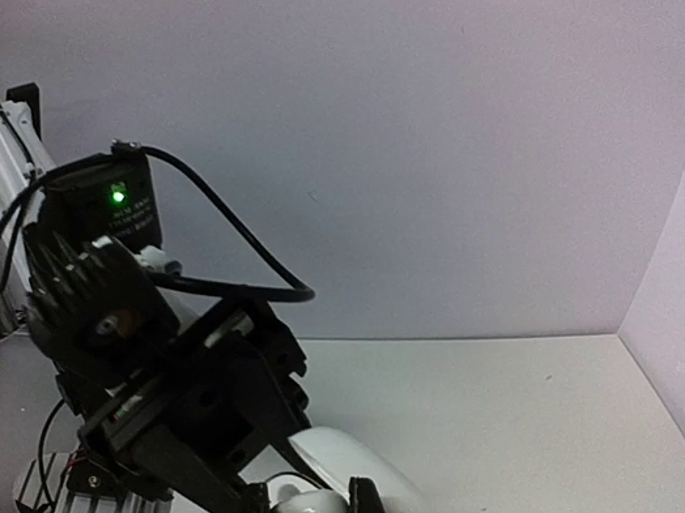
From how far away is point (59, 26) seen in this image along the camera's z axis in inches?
15.81

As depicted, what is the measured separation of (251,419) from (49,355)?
0.077 metres

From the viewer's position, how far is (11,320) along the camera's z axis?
1.891 feet

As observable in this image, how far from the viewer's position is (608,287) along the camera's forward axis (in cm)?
66.7

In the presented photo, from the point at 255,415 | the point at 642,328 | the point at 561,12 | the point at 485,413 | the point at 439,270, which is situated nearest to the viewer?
the point at 255,415

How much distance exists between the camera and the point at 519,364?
63.9cm

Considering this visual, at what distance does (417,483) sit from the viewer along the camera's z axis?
45.7cm

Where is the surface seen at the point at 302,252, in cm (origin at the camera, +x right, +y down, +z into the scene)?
(-5.2, -0.5, 58.4)

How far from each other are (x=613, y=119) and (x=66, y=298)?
0.638 meters

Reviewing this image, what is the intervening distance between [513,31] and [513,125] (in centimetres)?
11.7

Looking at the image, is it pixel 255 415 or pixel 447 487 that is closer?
pixel 255 415

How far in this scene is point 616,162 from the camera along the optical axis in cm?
55.0

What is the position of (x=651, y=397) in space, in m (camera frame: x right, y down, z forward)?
(0.497, 0.217, 0.579)

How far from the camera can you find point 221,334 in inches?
7.05

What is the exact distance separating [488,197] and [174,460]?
0.514m

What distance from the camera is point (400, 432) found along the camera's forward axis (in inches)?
20.52

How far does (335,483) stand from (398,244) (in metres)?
0.483

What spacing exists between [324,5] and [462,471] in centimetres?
54.5

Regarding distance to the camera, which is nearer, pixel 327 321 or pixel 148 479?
pixel 148 479

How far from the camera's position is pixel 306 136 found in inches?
19.93

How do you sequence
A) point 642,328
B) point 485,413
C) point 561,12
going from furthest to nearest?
point 642,328, point 485,413, point 561,12

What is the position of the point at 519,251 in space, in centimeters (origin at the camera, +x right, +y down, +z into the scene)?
(25.4, -0.9, 61.3)
